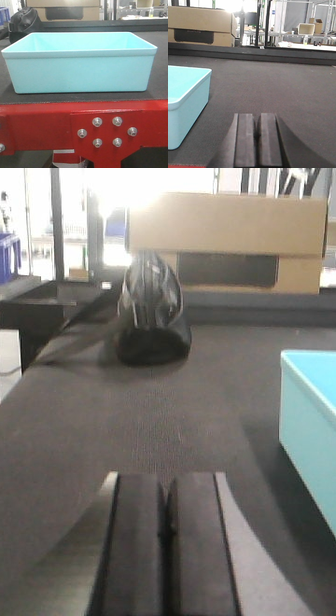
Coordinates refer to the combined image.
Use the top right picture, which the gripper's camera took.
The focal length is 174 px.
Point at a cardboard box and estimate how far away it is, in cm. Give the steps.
Location: (192, 26)
Opposite edges: (193, 43), (196, 7)
Apparent size = √((196 - 193)² + (43 - 7)²) = 36 px
Actual size ≈ 20.7 cm
Distance = focal length · actual size / apparent size = 174 · 20.7 / 36 = 100.0 cm
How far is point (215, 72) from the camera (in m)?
0.823
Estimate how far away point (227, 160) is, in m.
0.075
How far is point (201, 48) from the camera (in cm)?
106.2
